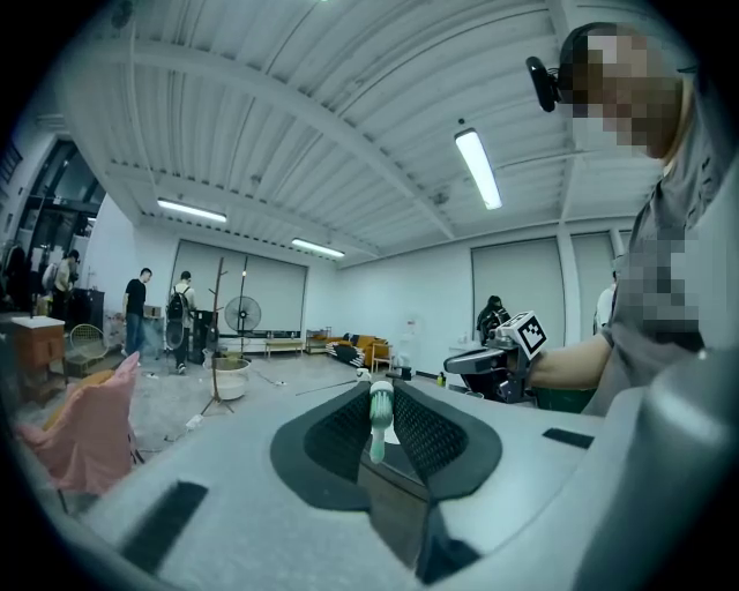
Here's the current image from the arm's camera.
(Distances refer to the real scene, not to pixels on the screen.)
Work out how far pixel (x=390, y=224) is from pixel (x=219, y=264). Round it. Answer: Measured in 3D, the distance from pixel (x=390, y=224) to pixel (x=219, y=264) is 2.8 m.
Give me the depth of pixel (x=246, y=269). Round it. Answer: The camera sees pixel (x=246, y=269) at a depth of 3.9 m.
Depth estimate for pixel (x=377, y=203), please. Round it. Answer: The distance from the camera to pixel (x=377, y=203) comes out to 2.5 m.
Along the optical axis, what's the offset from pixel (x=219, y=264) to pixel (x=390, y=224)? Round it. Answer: Subtracting the depth of pixel (x=219, y=264) from that of pixel (x=390, y=224) gives 1.6 m.
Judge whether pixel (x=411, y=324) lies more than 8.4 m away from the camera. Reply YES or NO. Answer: NO
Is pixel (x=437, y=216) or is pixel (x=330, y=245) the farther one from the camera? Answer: Of the two, pixel (x=437, y=216) and pixel (x=330, y=245), the farther is pixel (x=330, y=245).
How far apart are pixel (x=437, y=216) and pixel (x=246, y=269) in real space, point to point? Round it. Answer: Pixel (x=246, y=269) lies at a distance from pixel (x=437, y=216) of about 4.6 m.
